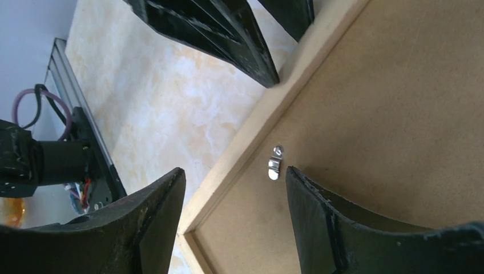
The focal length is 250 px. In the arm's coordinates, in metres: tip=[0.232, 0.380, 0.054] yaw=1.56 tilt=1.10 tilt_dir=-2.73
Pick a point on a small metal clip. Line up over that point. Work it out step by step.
Small metal clip: pixel (274, 161)
Going straight down, the gripper lands at: (262, 171)
Offset right in the image ≈ 0.011 m
Offset up in the image ≈ 0.007 m
Image right, in the arm's axes = (cos(yaw), sin(yaw)) = (cos(1.56), sin(1.56)) = (0.011, 1.000)
Image up, in the arm's axes = (-sin(yaw), cos(yaw)) = (-1.000, 0.011)
Move = offset right * image right + offset up * image up = 0.011 * (0.011, 1.000) + 0.007 * (-1.000, 0.011) = (-0.007, 0.011) m
Target = tip + move = (0.232, 0.380) + (-0.007, 0.011) = (0.225, 0.391) m
Length of the move = sqrt((-0.007)^2 + 0.011^2) = 0.013 m
Lined up before the move (within 0.02 m)? 0.013 < 0.02, so yes
